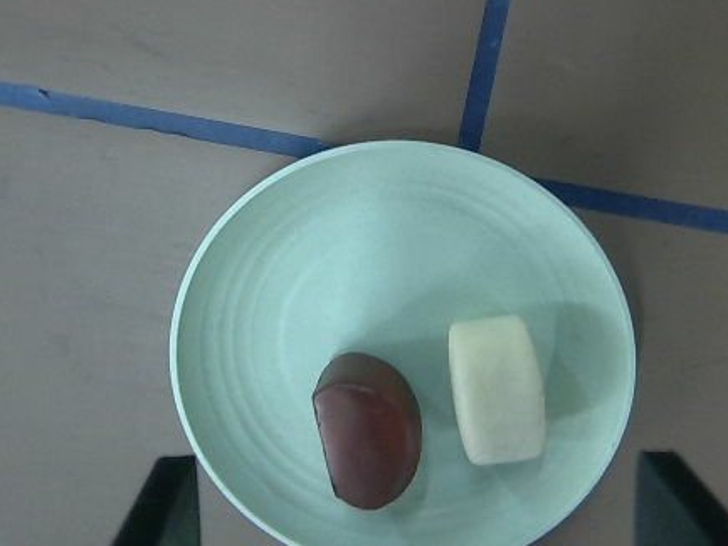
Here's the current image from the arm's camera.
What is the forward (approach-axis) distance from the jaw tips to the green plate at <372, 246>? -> The green plate at <372, 246> lies ahead of the gripper tips, along the gripper axis, by 7.5 inches.
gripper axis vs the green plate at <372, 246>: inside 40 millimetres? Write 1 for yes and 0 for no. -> 1
